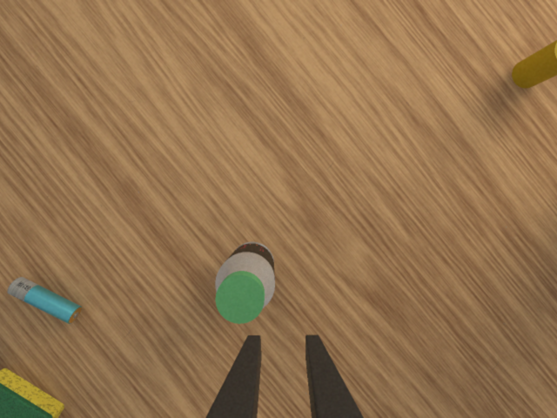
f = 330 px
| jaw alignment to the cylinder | right by 23.7 centimetres, up by 12.4 centimetres |
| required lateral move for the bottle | left |
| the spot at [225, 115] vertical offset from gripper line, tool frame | up by 7.9 centimetres |
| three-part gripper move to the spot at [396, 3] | right by 11.6 centimetres, up by 18.9 centimetres, forward by 28.1 centimetres |
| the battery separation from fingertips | 30.2 centimetres |
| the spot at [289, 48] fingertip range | 30.3 centimetres |
